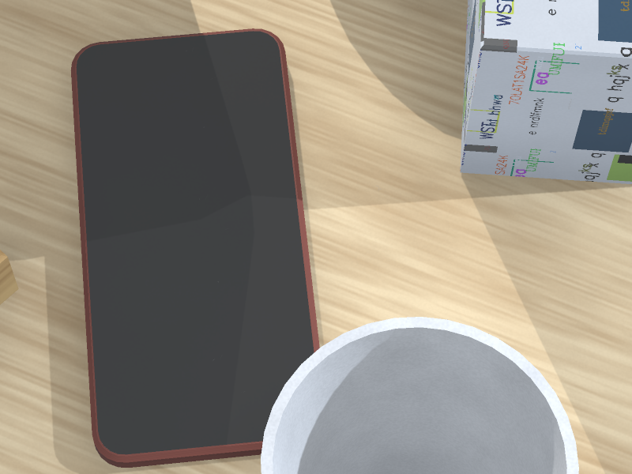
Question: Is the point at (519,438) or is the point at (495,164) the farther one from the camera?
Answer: the point at (495,164)

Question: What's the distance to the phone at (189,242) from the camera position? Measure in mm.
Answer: approximately 586 mm

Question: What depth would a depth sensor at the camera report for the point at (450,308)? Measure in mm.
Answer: approximately 586 mm

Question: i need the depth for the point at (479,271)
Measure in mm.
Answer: approximately 592 mm

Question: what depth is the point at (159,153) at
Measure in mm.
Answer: approximately 600 mm

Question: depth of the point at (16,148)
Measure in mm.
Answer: approximately 610 mm

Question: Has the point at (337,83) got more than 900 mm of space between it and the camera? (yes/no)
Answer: no

